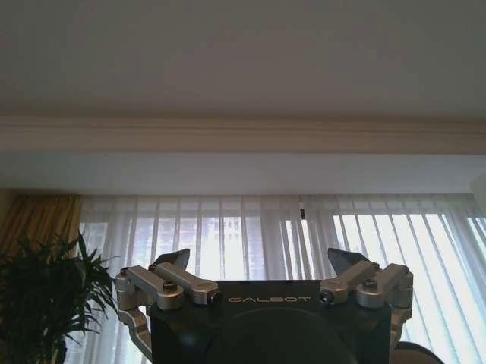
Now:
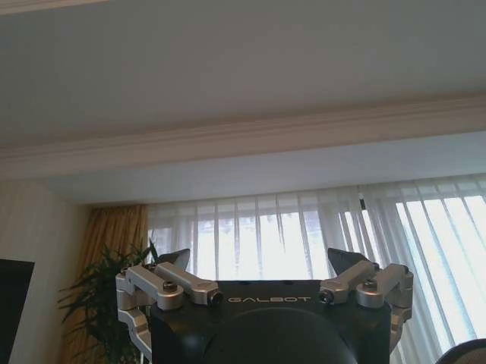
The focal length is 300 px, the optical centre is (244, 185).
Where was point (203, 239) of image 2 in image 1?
[141, 237]
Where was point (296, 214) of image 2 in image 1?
[238, 218]
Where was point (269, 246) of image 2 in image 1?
[209, 248]
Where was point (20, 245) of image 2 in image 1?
out of view
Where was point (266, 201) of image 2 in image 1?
[209, 202]
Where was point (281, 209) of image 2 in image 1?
[224, 212]
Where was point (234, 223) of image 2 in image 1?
[175, 222]
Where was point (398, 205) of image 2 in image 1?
[334, 217]
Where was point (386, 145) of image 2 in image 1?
[327, 158]
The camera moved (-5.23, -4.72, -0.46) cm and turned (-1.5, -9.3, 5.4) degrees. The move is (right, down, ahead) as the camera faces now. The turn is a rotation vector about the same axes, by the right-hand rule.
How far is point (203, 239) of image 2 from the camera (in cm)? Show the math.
Match in image 1: (141, 237)
Lens distortion: small
Without the rotation = (141, 237) rotated by (1.5, 9.3, -5.4) degrees = (198, 234)
Shift in x = 198 - 203 = -5 px, too small to triangulate
Estimated depth ≈ 263.8 cm
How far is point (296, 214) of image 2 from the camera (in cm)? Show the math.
Match in image 1: (238, 218)
Lens distortion: small
Without the rotation = (238, 218) rotated by (1.5, 9.3, -5.4) degrees = (290, 208)
Shift in x = 290 - 296 = -6 px, too small to triangulate
Estimated depth ≈ 266.1 cm
